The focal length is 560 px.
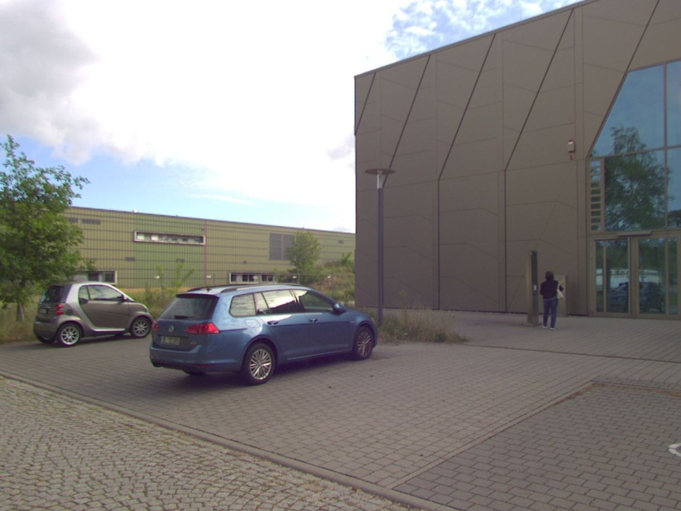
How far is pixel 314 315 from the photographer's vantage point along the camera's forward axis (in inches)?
373

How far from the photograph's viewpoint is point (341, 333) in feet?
32.2

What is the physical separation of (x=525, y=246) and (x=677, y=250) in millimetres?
4538

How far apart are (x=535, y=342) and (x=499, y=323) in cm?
413

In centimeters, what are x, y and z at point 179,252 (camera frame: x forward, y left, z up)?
(7845, 2254, 47)

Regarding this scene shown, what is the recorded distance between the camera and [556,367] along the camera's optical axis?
897 centimetres

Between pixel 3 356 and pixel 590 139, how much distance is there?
682 inches

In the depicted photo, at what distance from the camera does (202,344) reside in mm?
7812

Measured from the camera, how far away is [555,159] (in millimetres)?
18397

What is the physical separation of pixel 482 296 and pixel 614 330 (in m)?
6.36

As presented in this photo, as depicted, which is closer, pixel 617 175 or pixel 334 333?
pixel 334 333

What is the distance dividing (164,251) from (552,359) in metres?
72.7

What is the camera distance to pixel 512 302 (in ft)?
63.2

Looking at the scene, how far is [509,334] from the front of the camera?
13.8 meters

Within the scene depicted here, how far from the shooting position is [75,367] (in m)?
10.5

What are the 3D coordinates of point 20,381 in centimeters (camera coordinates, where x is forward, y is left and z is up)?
(926, 532, -203)

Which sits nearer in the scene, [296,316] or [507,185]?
[296,316]

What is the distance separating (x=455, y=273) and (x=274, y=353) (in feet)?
43.6

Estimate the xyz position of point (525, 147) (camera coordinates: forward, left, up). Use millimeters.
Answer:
(19130, -6361, 3590)

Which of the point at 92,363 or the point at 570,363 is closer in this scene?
the point at 570,363

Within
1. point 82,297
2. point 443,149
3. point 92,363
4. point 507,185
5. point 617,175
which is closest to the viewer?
point 92,363

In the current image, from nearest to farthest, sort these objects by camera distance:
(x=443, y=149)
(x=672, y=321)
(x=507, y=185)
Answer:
(x=672, y=321)
(x=507, y=185)
(x=443, y=149)

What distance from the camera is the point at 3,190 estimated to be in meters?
16.4
